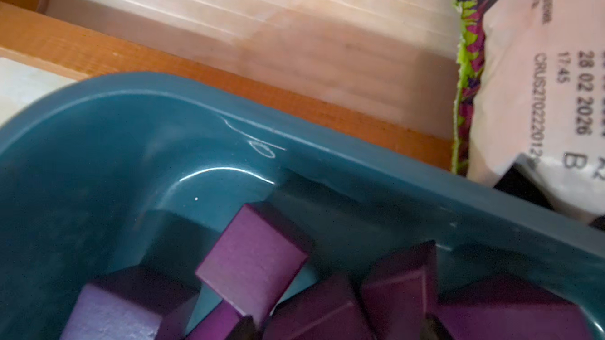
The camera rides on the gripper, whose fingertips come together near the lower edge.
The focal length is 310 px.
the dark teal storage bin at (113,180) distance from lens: 4.3 inches
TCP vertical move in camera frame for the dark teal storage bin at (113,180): up
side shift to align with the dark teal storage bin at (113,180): left: 3.2 inches
